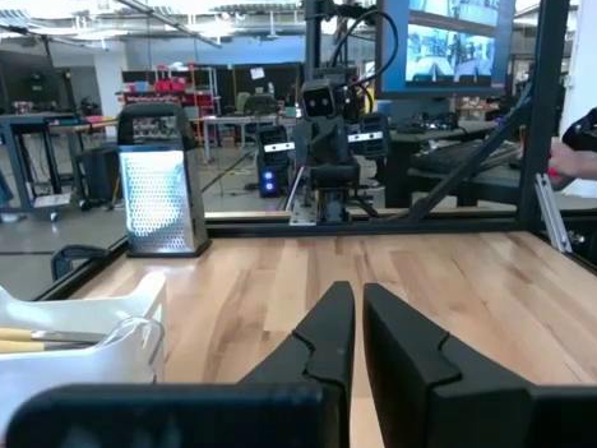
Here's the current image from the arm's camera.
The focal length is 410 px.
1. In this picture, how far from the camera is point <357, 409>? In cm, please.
29.0 cm
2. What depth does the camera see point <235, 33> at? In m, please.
3.664 m
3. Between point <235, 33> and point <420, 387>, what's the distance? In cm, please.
402.2 cm
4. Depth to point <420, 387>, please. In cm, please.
6.2 cm
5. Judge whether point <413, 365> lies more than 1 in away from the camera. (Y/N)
Y
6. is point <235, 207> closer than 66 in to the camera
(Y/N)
Y
